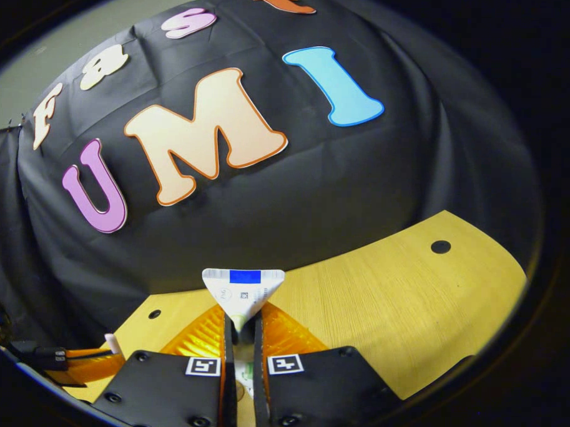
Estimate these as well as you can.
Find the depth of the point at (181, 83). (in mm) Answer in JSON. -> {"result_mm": 386}
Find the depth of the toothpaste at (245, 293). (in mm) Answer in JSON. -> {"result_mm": 111}
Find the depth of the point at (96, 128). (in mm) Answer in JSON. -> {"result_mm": 367}
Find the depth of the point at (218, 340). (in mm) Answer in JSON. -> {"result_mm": 78}
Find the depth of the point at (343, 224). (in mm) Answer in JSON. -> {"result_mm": 523}
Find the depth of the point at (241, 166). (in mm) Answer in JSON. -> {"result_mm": 467}
